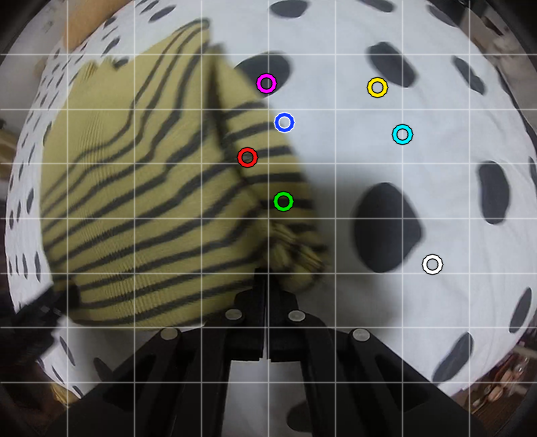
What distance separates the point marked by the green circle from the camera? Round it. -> 14 cm.
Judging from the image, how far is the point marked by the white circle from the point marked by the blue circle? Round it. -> 17 cm.
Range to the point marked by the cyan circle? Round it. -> 15 cm.
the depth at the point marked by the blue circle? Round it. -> 16 cm.
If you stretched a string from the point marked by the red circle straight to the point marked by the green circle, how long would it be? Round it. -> 4 cm.
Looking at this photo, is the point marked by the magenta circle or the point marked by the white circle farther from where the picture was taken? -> The point marked by the magenta circle.
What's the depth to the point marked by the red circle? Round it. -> 14 cm.
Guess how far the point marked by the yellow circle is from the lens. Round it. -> 15 cm.
